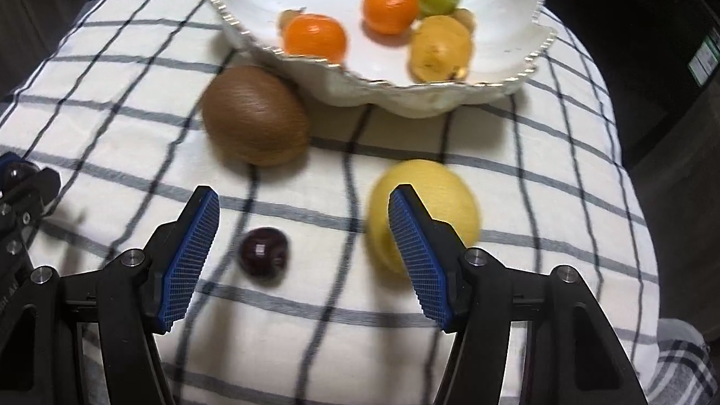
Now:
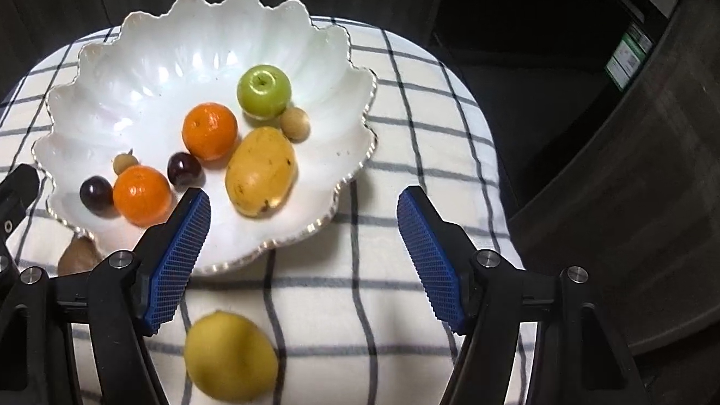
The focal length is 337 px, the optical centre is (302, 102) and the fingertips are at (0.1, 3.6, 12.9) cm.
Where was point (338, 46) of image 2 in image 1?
out of view
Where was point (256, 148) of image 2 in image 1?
[443, 23]
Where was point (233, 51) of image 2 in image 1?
out of view
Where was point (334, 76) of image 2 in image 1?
out of view
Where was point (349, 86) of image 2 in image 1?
[514, 0]
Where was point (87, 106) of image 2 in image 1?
out of view
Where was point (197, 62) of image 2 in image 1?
out of view
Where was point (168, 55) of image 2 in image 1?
out of view
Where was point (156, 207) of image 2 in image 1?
[340, 53]
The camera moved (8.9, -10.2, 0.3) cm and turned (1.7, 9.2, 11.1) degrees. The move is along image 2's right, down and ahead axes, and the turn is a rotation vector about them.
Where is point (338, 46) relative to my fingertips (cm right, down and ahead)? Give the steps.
Same point in image 1: out of view, so can't triangulate
Depth ≈ 29.5 cm
Right of the camera = (x − centre x) × depth / focal length = (338 − 302) × 29.5 / 337 = 3.2 cm
Down from the camera = (y − centre y) × depth / focal length = (46 − 102) × 29.5 / 337 = -4.9 cm
Offset = (right, down, depth) − fingertips = (3.2, -4.9, 29.5) − (0.1, 3.6, 12.9) = (3.1, -8.5, 16.6) cm
Would closing now pinch that exact spot? no
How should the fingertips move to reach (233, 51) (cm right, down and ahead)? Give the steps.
Same point in image 1: out of view, so can't triangulate
Depth ≈ 35.1 cm
Right of the camera ≈ -7.4 cm
Down from the camera ≈ -5.4 cm
Offset = (right, down, depth) − fingertips = (-7.4, -5.4, 35.1) − (0.1, 3.6, 12.9) = (-7.5, -9.0, 22.2) cm
Would closing now pinch that exact spot? no
